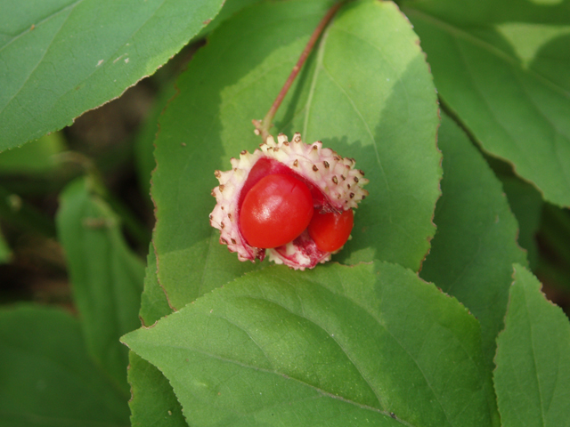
- Tell me the distance from the camera to the green leaf located at (472, 236).
- 0.083 meters or so.
- Tell me the distance from the camera to the red seed located at (275, 211).
- 0.072 meters or so.
- Tell me the distance from the camera to the spiky fruit husk.
- 0.072 meters or so.
- Tell me the distance from the camera to point (156, 348).
- 0.069 meters or so.
- Tell me the distance from the camera to point (241, 302).
- 0.072 meters or so.
- Tell me the distance from the camera to point (339, 331).
- 0.071 meters or so.
